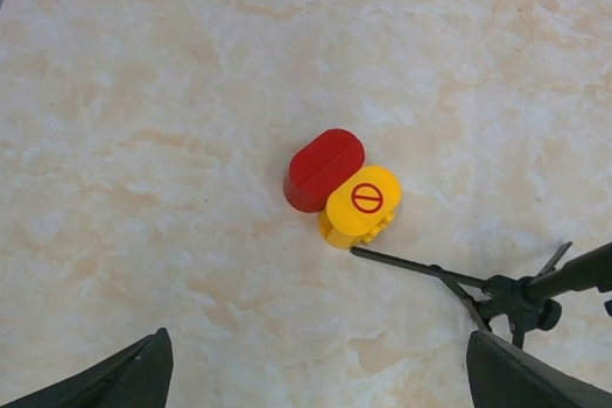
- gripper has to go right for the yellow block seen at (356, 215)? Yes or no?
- Yes
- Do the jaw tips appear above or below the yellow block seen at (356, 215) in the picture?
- The jaw tips appear below the yellow block seen at (356, 215) in the picture.
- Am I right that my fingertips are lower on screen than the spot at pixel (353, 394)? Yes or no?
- No.
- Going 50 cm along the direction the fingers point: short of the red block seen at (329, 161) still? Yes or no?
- No
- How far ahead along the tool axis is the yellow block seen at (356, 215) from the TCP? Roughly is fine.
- Roughly 0.19 m ahead of the tips.
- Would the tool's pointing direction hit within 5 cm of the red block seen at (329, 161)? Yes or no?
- No
